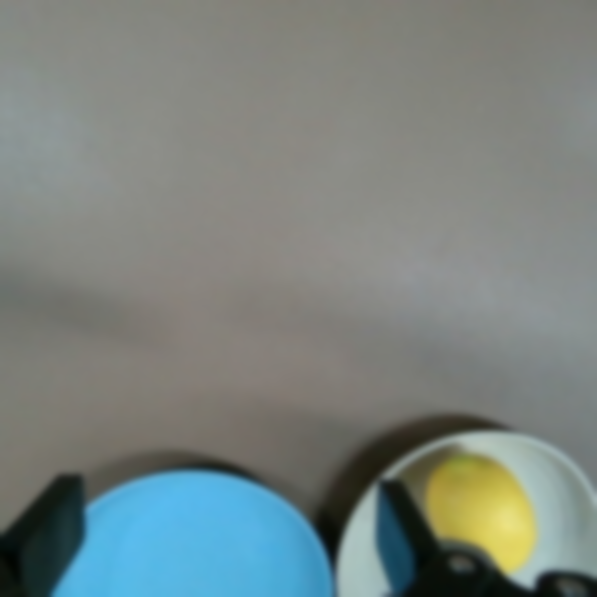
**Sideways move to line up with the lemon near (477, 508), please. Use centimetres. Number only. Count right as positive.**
14.1

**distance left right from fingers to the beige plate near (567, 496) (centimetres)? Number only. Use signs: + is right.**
22.9

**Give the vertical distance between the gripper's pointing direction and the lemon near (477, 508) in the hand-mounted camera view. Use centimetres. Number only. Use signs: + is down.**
6.8

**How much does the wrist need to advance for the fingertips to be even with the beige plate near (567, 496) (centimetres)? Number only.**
18.3

